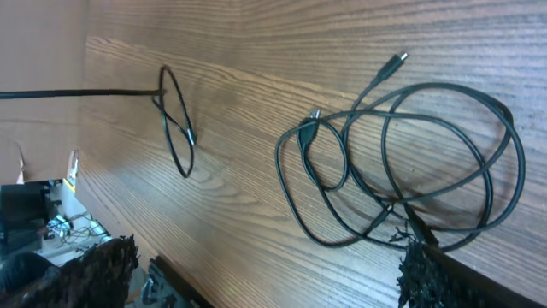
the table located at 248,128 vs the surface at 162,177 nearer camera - The table located at 248,128
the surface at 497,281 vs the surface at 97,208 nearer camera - The surface at 497,281
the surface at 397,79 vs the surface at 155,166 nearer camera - The surface at 397,79
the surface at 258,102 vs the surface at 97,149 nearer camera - The surface at 258,102
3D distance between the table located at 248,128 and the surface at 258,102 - 3.9 cm
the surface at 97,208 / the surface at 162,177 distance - 30.1 cm
